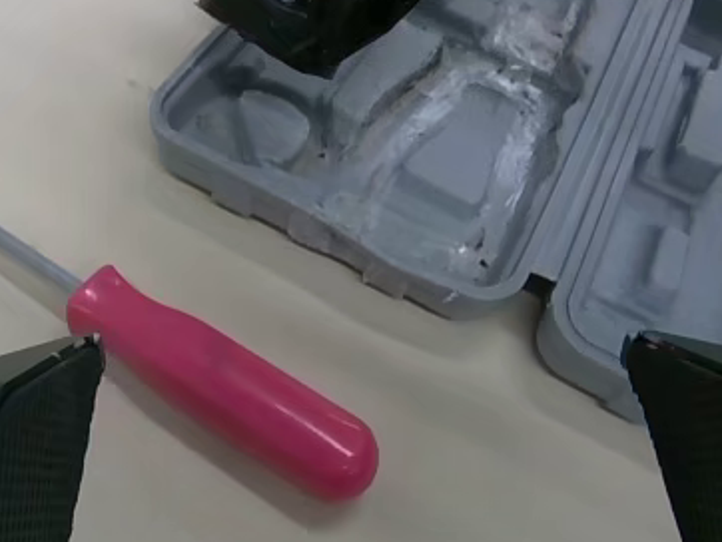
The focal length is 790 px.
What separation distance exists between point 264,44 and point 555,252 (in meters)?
0.099

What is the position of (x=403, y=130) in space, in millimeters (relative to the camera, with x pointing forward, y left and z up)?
(253, -13, 44)

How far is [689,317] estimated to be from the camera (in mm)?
232

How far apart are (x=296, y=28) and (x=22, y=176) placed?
9.7 centimetres

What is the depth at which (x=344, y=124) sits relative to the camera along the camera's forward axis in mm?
248

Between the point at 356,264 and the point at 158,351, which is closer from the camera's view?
the point at 158,351

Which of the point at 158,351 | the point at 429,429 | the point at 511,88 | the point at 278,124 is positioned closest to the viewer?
the point at 158,351

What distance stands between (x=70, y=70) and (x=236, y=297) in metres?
0.103

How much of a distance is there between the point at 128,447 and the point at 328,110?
0.393ft

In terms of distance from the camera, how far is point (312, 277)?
227 millimetres

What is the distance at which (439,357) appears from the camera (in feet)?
0.725

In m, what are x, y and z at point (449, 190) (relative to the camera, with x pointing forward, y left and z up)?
(0.243, -0.026, 0.024)

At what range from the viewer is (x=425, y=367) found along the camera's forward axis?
0.718 feet

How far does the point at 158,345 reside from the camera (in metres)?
0.188

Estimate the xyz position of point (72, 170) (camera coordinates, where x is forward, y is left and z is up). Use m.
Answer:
(0.236, 0.088, 0.031)

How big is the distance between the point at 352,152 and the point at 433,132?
0.097 feet

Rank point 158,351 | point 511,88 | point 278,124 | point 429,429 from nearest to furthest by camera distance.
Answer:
1. point 158,351
2. point 429,429
3. point 278,124
4. point 511,88

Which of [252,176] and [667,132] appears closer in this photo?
[252,176]

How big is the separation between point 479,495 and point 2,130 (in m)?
0.178

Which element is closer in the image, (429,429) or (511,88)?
(429,429)

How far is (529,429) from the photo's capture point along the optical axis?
0.215 m

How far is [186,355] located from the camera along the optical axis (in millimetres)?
187

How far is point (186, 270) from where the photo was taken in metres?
0.223
